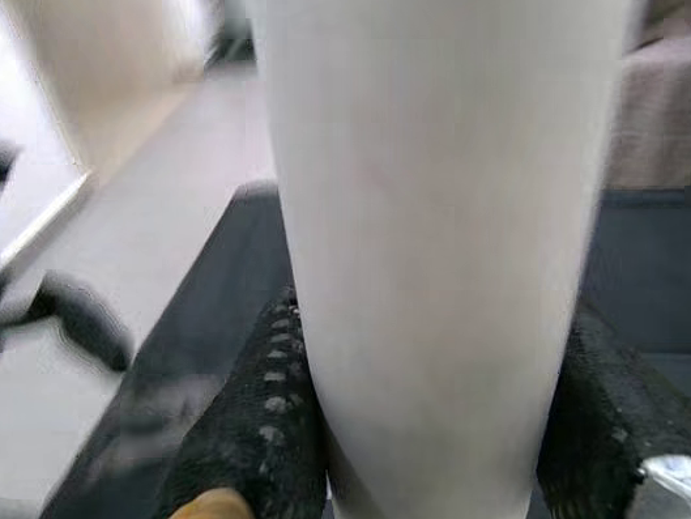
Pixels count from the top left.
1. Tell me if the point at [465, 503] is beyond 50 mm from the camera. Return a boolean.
true
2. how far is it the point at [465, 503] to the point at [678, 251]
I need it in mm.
342 mm
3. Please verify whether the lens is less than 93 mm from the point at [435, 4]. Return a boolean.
true
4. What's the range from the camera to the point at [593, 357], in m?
0.065 m
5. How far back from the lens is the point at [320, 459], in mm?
69 mm
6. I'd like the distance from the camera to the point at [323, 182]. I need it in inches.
2.1 in
